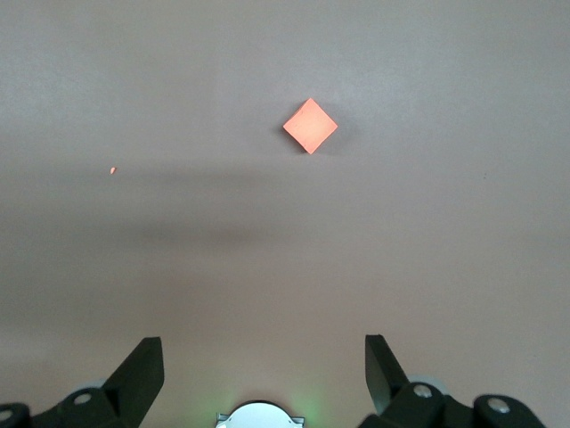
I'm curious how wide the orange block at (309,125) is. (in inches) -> 2.3 inches.
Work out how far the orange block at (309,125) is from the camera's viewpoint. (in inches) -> 20.6 inches.
